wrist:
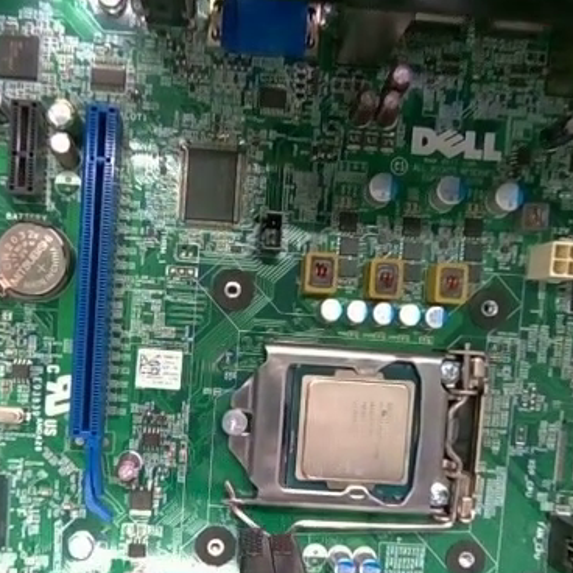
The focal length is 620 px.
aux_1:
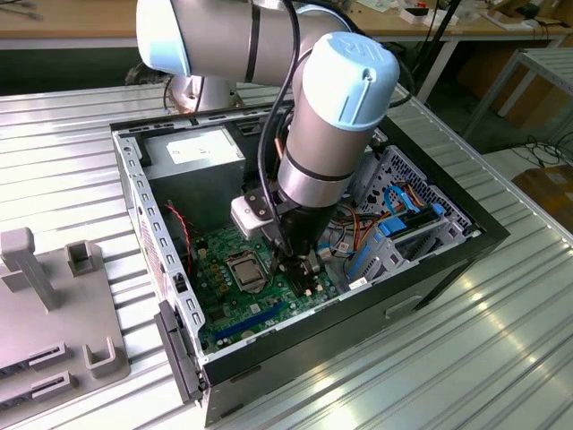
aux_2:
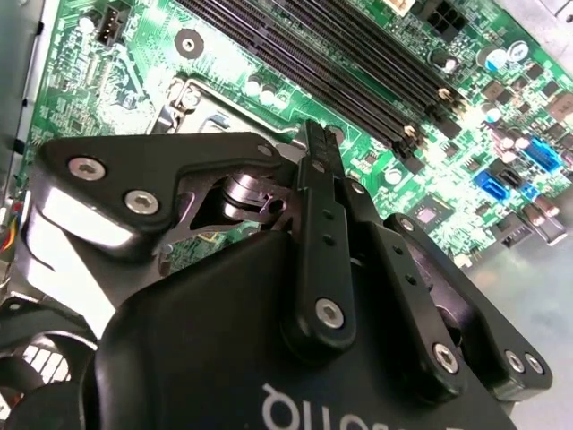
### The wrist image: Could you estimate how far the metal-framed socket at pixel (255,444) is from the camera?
0.180 metres, roughly.

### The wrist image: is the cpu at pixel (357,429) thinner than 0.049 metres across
Yes.

